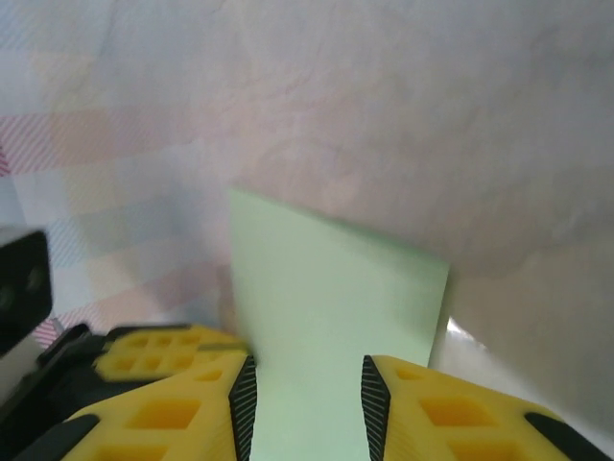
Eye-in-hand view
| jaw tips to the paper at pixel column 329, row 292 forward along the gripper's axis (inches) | 1.5 |
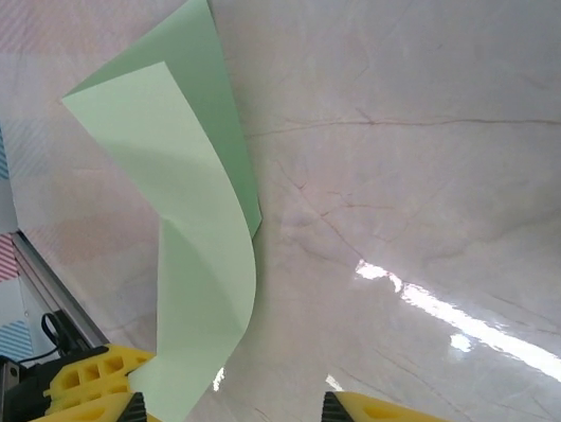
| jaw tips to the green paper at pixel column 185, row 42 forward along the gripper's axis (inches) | 4.9 |
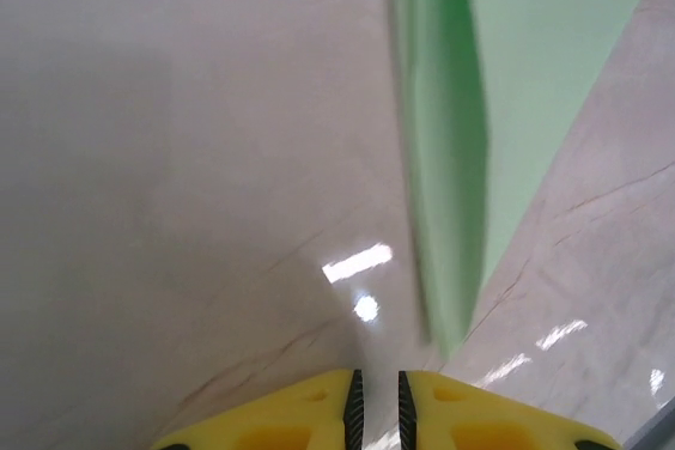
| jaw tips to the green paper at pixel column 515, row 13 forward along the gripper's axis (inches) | 1.7 |
